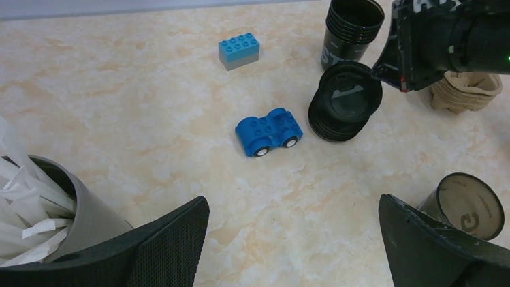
Input: Could you tell me how far to the left or right the black cup located at (345, 102) is from the fingers?
Output: Right: 3.0 inches.
Input: Depth reading at the black cup located at (345, 102)?
Output: 17.0 inches.
